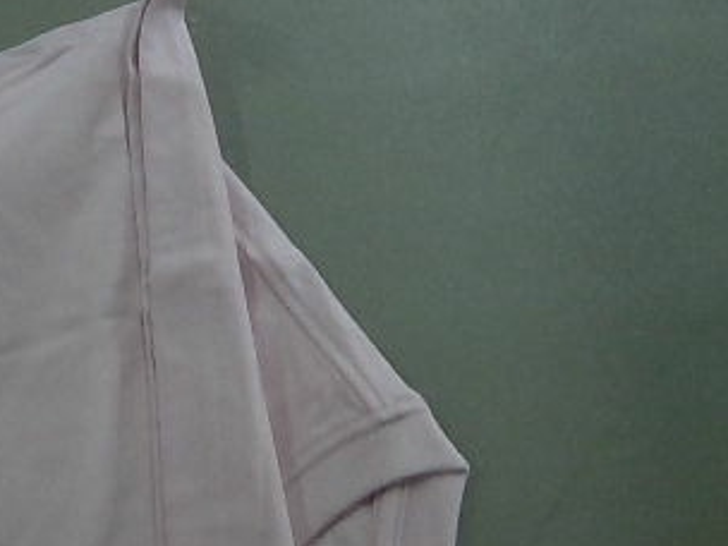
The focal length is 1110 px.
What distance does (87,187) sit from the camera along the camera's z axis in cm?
35.9

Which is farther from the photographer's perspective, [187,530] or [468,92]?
[468,92]

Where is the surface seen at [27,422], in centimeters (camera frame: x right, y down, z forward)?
(-10.3, 4.6, 33.1)

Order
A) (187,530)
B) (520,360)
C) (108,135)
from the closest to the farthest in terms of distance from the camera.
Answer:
(187,530) < (520,360) < (108,135)

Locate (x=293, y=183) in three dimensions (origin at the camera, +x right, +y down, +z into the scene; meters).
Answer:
(-0.023, -0.030, 0.362)

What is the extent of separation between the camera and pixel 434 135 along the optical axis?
1.214ft

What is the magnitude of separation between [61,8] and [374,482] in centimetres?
19.9

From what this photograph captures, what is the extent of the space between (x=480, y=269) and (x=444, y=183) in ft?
0.103

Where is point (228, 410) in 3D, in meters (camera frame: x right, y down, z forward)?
(-0.041, 0.042, 0.335)

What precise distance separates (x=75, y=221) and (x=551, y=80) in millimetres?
166

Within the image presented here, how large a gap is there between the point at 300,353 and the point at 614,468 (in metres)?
0.098

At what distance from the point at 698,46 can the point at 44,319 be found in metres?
0.235

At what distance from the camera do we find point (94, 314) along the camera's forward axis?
0.344 meters

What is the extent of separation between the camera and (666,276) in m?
0.355

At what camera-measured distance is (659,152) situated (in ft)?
1.213

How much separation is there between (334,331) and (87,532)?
9.6 centimetres

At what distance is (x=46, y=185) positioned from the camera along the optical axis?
1.178ft

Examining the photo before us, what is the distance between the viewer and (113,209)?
0.357 metres

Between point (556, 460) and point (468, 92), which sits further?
point (468, 92)

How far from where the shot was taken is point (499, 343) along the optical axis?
13.62 inches

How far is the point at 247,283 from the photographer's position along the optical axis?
35.0 centimetres

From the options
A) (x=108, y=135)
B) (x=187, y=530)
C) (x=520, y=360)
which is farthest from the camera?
(x=108, y=135)
